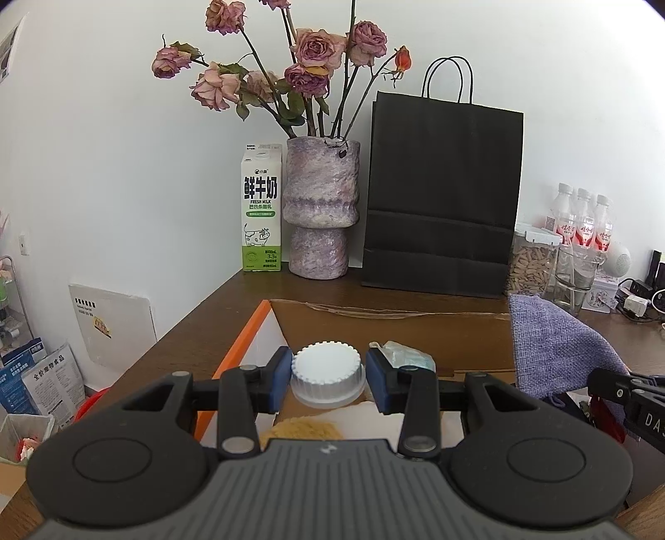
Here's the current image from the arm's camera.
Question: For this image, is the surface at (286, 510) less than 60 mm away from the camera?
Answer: Yes.

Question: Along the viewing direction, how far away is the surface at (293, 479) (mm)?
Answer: 49 mm.

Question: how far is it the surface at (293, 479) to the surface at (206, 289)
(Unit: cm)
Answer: 75.1 cm.

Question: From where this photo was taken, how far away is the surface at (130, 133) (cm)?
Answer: 62.3 cm.

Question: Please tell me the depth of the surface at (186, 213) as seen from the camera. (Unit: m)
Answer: 0.675 m.

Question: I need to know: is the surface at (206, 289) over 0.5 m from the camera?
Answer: Yes.

